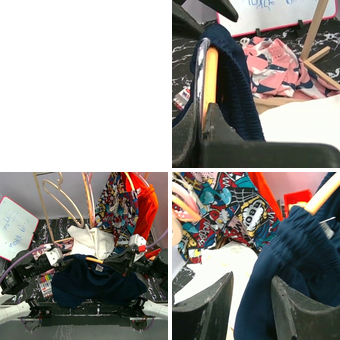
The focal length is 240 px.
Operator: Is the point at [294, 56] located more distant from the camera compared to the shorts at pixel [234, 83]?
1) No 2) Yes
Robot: 2)
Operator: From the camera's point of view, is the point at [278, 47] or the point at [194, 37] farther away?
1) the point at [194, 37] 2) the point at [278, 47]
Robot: 2)
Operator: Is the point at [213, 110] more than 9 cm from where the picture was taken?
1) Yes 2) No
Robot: 1)
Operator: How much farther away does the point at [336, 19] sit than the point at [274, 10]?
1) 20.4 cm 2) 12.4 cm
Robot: 2)
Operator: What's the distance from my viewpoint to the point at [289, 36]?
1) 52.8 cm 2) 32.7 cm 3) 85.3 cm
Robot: 3)
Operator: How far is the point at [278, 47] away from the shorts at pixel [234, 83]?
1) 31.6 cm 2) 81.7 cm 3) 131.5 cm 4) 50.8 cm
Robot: 4)
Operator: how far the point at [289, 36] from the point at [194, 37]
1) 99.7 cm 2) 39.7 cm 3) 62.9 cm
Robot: 3)
